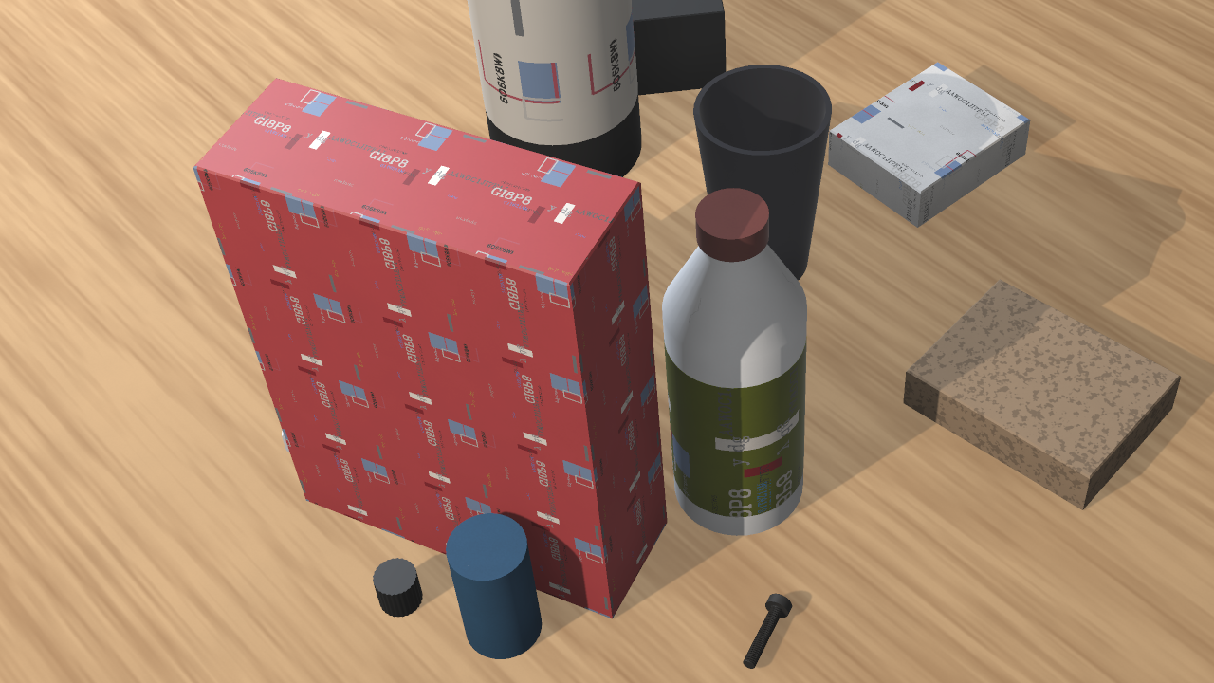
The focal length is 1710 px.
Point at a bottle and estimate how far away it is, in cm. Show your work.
Position in the image: (736, 371)
Edges: (666, 361), (805, 361)
Apparent span = 805 − 666 = 139 px
True span ≈ 6.0 cm
Distance = focal length × true span / apparent span = 1710 × 6.0 / 139 = 73.8 cm
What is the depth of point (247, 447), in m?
0.868
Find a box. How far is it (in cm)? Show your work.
Position in the image: (1040, 392)
Edges: (945, 332), (1137, 446)
Apparent span = √((1137 − 945)² + (446 − 332)²) = 223 px
True span ≈ 10.6 cm
Distance = focal length × true span / apparent span = 1710 × 10.6 / 223 = 81.3 cm
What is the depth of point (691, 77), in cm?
102.0
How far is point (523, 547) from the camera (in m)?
0.737
